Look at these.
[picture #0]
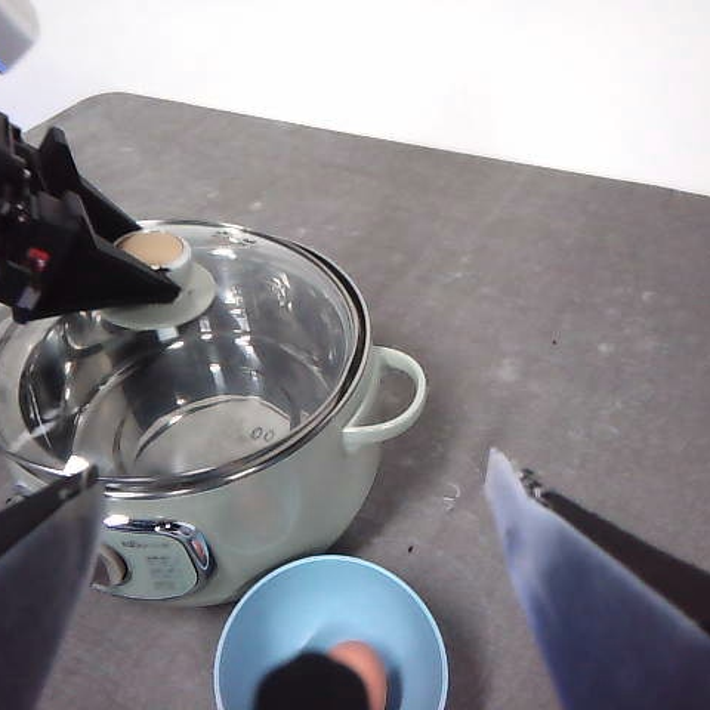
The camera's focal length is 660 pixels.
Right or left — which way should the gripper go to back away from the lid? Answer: right
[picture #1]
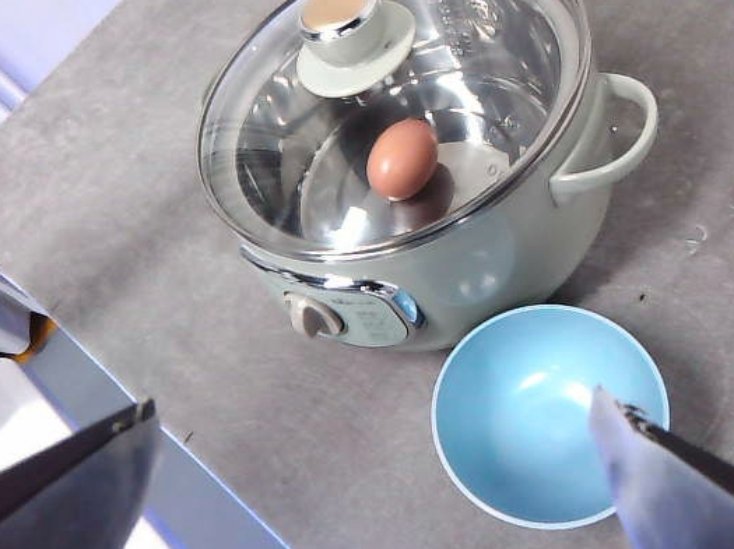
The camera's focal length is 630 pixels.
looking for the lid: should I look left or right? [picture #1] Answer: right
